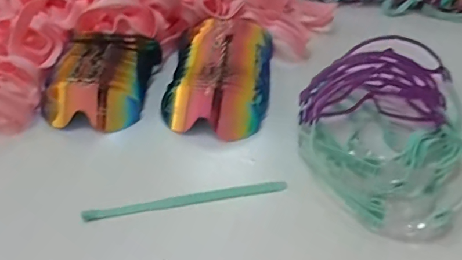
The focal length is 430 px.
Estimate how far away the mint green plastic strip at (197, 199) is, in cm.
45.2
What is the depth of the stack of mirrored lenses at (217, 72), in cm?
60.3
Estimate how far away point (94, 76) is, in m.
0.55
